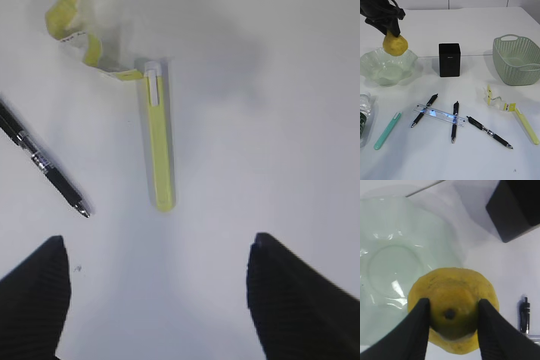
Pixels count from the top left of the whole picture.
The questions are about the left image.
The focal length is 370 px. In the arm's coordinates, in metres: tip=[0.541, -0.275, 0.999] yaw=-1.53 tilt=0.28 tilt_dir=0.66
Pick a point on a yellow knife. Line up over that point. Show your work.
Yellow knife: pixel (159, 143)
Going straight down, the gripper lands at: (190, 150)
Offset right in the image ≈ -0.027 m
Offset up in the image ≈ 0.006 m
Image right, in the arm's axes = (cos(yaw), sin(yaw)) = (cos(-1.53), sin(-1.53)) = (0.041, -0.999)
Image up, in the arm's axes = (-sin(yaw), cos(yaw)) = (0.999, 0.041)
Move = offset right × image right + offset up × image up = -0.027 × (0.041, -0.999) + 0.006 × (0.999, 0.041) = (0.005, 0.027) m
New position = tip + move = (0.541, -0.275) + (0.005, 0.027) = (0.546, -0.248) m
Distance to move = √(0.005² + 0.027²) = 0.027 m
Lined up already (within 0.02 m)? 0.027 ≥ 0.02, so no
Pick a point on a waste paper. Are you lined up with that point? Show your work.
Waste paper: pixel (80, 34)
Going straight down, the gripper lands at: (190, 150)
Offset right in the image ≈ -0.094 m
Offset up in the image ≈ 0.096 m
Image right, in the arm's axes = (cos(yaw), sin(yaw)) = (cos(-1.53), sin(-1.53)) = (0.041, -0.999)
Image up, in the arm's axes = (-sin(yaw), cos(yaw)) = (0.999, 0.041)
Move = offset right × image right + offset up × image up = -0.094 × (0.041, -0.999) + 0.096 × (0.999, 0.041) = (0.092, 0.098) m
New position = tip + move = (0.541, -0.275) + (0.092, 0.098) = (0.633, -0.177) m
Distance to move = √(0.092² + 0.098²) = 0.134 m
Lined up (within 0.02 m)? 0.134 ≥ 0.02, so no
